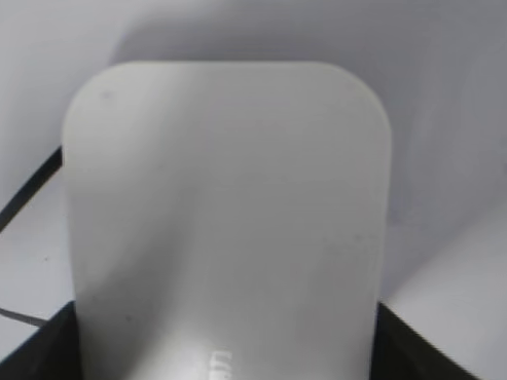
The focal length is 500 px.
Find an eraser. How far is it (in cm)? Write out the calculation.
Location: (224, 258)
Edge pixels: (73, 276), (379, 276)
Span in pixels = 379 − 73 = 306 px
Physical span ≈ 6.1 cm
Distance = focal length × physical span / span in pixels = 500 × 6.1 / 306 = 10.0 cm
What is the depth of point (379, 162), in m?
0.09
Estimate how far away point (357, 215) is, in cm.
9.6
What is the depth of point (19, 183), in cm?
14.7
